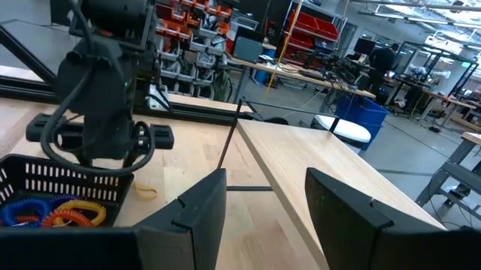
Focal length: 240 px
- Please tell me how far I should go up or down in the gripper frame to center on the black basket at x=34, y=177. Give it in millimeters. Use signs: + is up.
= -110
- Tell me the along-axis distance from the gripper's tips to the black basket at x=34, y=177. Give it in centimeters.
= 18.7
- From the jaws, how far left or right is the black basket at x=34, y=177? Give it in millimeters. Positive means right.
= -289
